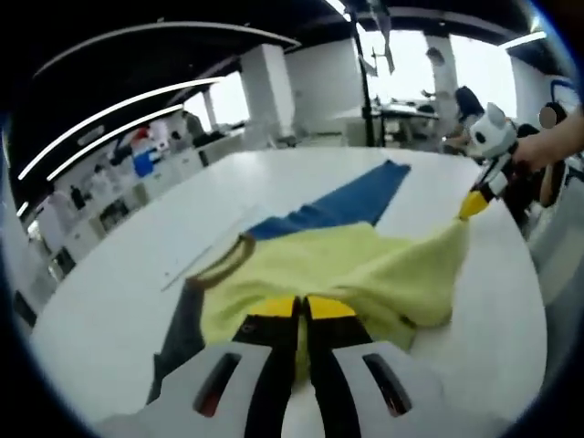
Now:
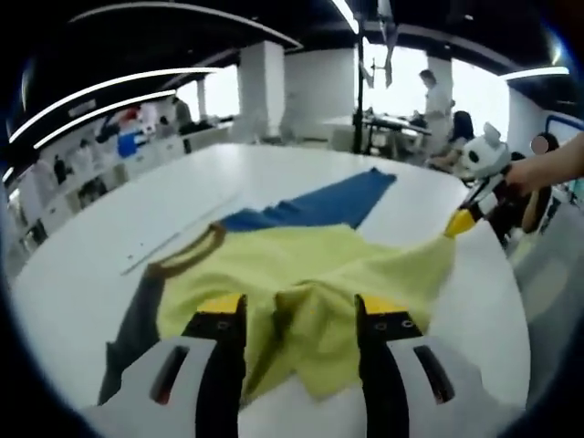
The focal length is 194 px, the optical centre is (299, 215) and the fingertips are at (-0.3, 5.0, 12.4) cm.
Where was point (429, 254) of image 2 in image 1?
[445, 240]
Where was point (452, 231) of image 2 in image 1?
[465, 214]
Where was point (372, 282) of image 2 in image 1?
[392, 275]
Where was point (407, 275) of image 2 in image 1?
[426, 264]
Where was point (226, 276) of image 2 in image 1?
[260, 282]
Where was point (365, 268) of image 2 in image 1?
[385, 263]
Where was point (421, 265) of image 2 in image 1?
[438, 253]
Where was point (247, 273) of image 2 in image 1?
[279, 277]
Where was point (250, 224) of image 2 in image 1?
[277, 230]
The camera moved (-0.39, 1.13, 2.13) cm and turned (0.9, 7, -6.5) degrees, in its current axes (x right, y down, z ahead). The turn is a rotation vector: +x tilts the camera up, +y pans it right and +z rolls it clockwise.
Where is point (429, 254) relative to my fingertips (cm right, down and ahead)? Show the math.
In image 1: (445, 240)
Lens distortion: too large to triangulate
Depth ≈ 20.5 cm
Right of the camera ≈ 16.6 cm
Down from the camera ≈ 5.0 cm
Offset = (right, down, depth) - fingertips = (16.6, 5.0, 20.5) - (-0.3, 5.0, 12.4) = (16.9, 0.0, 8.1) cm
Between the fingers? no
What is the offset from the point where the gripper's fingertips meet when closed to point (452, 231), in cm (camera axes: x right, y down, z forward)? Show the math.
In image 1: (465, 214)
Lens distortion: too large to triangulate
Depth ≈ 22.5 cm
Right of the camera ≈ 23.0 cm
Down from the camera ≈ 2.4 cm
Offset = (right, down, depth) - fingertips = (23.0, 2.4, 22.5) - (-0.3, 5.0, 12.4) = (23.3, -2.6, 10.1) cm
Between the fingers? no
